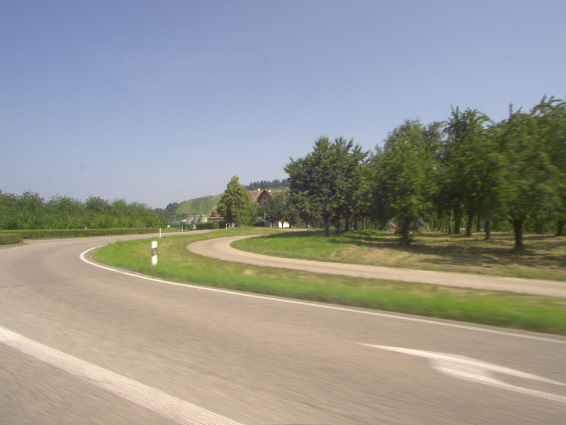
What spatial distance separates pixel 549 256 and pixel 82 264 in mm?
23309

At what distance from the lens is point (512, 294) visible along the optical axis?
8.40m

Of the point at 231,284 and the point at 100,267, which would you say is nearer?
the point at 231,284

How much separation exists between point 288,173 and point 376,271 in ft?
58.5

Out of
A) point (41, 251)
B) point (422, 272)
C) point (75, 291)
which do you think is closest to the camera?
point (75, 291)

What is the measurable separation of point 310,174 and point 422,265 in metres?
15.9

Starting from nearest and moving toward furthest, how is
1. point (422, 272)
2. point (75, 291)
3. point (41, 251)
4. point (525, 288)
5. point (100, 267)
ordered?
point (75, 291) → point (525, 288) → point (100, 267) → point (422, 272) → point (41, 251)

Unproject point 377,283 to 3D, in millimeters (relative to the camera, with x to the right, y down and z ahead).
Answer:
(2767, 1980, 9953)

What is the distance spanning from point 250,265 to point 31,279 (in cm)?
724

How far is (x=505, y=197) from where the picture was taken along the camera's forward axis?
13084 millimetres

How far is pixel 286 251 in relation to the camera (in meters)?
19.0

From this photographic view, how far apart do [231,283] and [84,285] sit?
143 inches

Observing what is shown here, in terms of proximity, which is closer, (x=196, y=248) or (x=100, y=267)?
(x=100, y=267)

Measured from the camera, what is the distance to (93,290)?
7858 millimetres

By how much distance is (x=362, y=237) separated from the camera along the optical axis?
3166 cm

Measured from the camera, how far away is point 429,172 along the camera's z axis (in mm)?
22290

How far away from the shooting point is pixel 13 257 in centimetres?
1566

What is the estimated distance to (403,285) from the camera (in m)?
9.71

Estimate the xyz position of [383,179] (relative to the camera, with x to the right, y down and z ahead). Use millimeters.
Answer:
(6629, -2082, 22746)

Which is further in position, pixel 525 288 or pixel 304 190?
pixel 304 190

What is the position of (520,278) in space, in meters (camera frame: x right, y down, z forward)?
(7.94, 2.10, 11.25)

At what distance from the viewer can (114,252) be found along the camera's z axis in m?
17.2

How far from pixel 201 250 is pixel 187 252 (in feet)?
8.06
